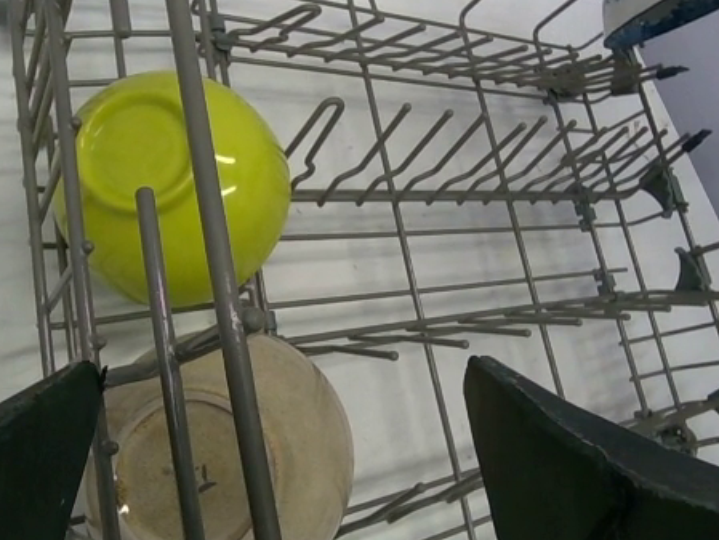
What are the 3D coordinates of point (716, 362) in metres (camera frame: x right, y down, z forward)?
(0.286, 0.075, 0.518)

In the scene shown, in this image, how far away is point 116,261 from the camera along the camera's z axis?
9.71 inches

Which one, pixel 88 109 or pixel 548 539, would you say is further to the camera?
pixel 88 109

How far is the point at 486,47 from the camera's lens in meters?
0.537

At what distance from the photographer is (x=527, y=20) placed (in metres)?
0.586

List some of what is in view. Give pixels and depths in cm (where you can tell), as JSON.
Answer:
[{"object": "beige bowl", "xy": [228, 468], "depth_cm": 20.6}, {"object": "lime-yellow bowl", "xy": [180, 180]}]

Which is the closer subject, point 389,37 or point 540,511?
point 540,511

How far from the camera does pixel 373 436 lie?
0.367 m

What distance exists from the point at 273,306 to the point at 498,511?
24.4 centimetres

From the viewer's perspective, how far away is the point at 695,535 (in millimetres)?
64

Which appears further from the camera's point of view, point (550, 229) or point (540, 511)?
point (550, 229)

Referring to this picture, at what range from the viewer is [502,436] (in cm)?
12.4

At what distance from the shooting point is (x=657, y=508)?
0.234 ft

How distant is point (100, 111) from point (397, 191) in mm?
223

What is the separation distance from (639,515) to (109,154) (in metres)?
0.218

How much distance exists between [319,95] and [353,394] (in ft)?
0.664

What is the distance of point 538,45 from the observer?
56.7 centimetres

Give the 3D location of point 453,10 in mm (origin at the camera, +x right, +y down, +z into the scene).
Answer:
(79, -219, 530)
